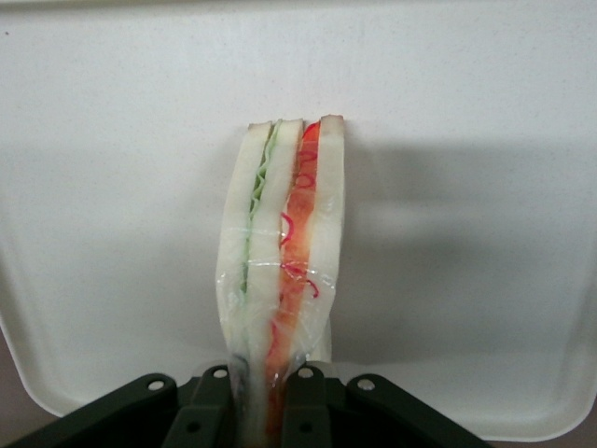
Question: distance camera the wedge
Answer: Estimated at 0.135 meters.

